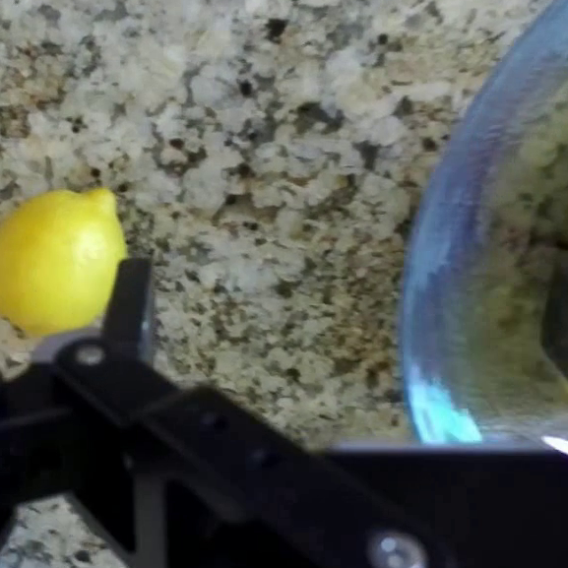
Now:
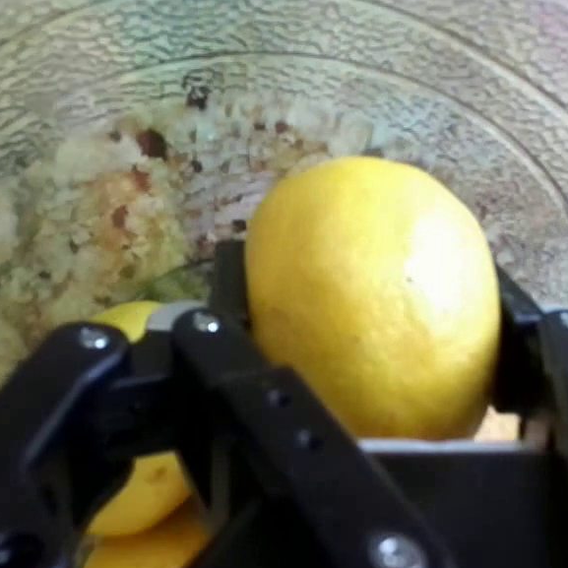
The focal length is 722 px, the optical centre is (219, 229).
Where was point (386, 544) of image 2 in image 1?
on the gripper
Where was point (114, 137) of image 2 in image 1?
out of view
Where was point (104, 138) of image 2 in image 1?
out of view
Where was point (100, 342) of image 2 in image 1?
on the gripper
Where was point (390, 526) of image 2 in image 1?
on the gripper
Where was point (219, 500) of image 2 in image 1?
on the gripper
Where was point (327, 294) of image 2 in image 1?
out of view
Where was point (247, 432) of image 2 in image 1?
on the gripper
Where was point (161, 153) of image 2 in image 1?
out of view
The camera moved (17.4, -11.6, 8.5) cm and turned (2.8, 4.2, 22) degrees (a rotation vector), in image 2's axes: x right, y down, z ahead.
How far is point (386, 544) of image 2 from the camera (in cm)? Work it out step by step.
Same point in image 1: it moves with the camera, so can't triangulate
Depth by eye ~ 7.0 cm
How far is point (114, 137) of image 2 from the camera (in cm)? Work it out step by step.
Same point in image 1: out of view, so can't triangulate
Depth by eye ~ 22.9 cm
